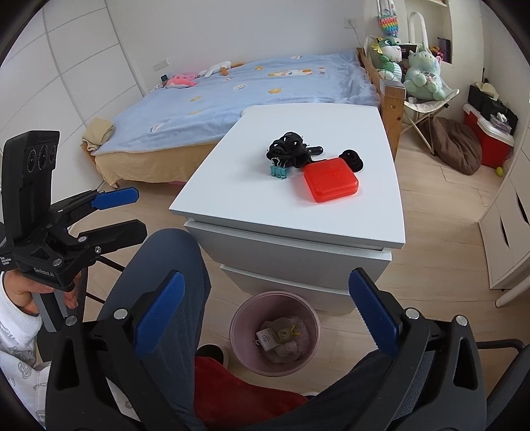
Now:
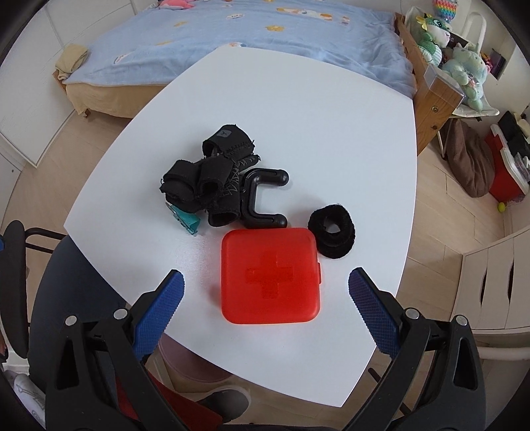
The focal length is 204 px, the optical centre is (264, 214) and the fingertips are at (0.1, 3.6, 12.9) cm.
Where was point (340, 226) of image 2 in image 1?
[353, 155]
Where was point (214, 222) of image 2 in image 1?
[296, 164]
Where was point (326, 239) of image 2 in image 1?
[349, 161]
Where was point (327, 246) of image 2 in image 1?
[351, 165]
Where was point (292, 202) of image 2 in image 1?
[327, 157]
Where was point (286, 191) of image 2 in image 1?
[323, 155]
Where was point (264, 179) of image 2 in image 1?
[312, 151]
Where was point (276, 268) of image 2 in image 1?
[332, 169]
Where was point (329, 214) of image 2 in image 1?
[347, 153]
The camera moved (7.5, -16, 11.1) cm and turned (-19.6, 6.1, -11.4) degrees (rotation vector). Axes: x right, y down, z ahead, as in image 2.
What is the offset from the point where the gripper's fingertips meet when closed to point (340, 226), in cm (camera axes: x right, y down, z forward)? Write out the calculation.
Match in image 1: (353, 155)
Lens distortion: too large to triangulate
Depth by eye ≈ 13.4 cm
Right of the camera ≈ 5.2 cm
Down from the camera ≈ 0.8 cm
From the fingertips = (right, down, depth) − fingertips = (5.2, 0.8, 13.4) − (0.1, 3.6, 12.9) = (5.1, -2.8, 0.5) cm
Between the fingers? no
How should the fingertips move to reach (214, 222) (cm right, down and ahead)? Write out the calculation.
Match in image 1: (296, 164)
Lens distortion: small
Without the rotation = (296, 164) rotated by (19.6, -6.1, 11.4) degrees = (295, 88)
Parallax in y = 88 − 222 = -134 px
Pixels from centre = 88 − 214 = -126 px
Depth = (focal length × move down − pixels from centre × move ahead) / parallax = (204 × (-16) − (-126) × 11.1) / (-134) = (-3264 − (-1398.6)) / (-134) = -1865.4 / (-134) = 13.9 cm
Right of the camera = (x − centre x) × depth / focal length = (214 − 264) × 13.9 / 204 = -3.4 cm
Down from the camera = (y − centre y) × depth / focal length = (222 − 214) × 13.9 / 204 = 0.5 cm
From the fingertips = (right, down, depth) − fingertips = (-3.4, 0.5, 13.9) − (0.1, 3.6, 12.9) = (-3.5, -3.1, 1.0) cm
Between the fingers? no
